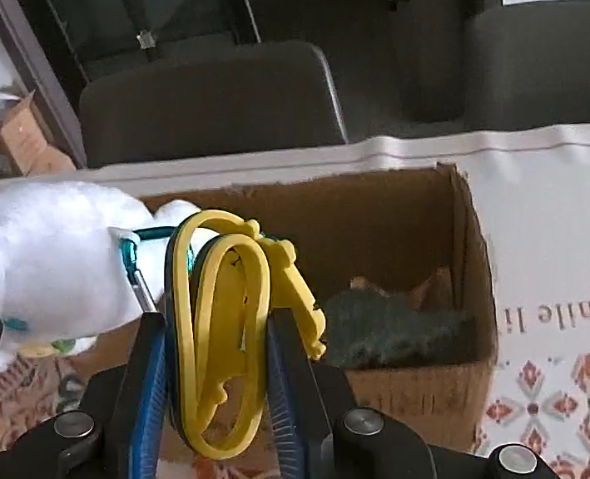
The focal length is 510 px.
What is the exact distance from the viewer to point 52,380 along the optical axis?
45.2 cm

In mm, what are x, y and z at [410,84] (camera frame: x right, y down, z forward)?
(415, -528, 1704)

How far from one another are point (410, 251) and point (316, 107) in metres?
0.295

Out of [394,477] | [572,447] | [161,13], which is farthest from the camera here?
[161,13]

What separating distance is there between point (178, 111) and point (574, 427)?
57.8 centimetres

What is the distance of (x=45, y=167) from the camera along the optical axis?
5.640 ft

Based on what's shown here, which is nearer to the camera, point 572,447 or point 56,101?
point 572,447

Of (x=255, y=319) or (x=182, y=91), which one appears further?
(x=182, y=91)

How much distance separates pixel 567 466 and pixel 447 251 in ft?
0.616

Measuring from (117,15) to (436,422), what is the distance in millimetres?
1619

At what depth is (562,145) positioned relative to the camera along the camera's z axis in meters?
0.526

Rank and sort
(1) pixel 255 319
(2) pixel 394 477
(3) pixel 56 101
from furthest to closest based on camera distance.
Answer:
1. (3) pixel 56 101
2. (1) pixel 255 319
3. (2) pixel 394 477

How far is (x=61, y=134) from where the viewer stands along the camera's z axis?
5.716 ft

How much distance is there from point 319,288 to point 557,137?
1.134ft

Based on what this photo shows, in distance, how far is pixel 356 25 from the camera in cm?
243.8

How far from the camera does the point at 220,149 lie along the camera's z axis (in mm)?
660

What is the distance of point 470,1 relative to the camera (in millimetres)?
1394

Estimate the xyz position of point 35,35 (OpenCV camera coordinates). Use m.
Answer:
(-0.899, -0.716, 1.532)

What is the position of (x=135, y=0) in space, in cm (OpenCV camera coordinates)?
(-49.3, -76.0, 144.7)

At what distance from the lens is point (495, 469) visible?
7.2 cm

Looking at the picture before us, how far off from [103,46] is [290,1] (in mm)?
1647

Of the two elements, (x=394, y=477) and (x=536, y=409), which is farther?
(x=536, y=409)

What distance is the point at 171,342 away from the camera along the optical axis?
0.358 feet
